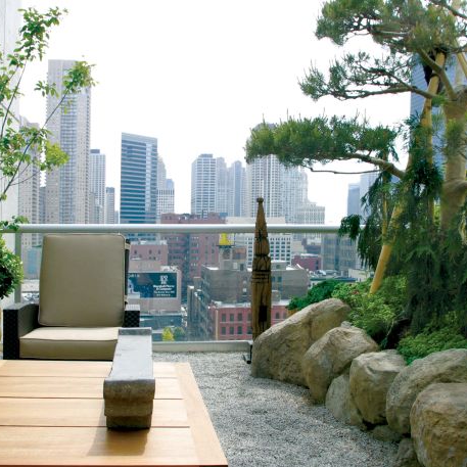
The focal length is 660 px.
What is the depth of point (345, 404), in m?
3.568
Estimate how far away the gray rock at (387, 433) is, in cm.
314.9
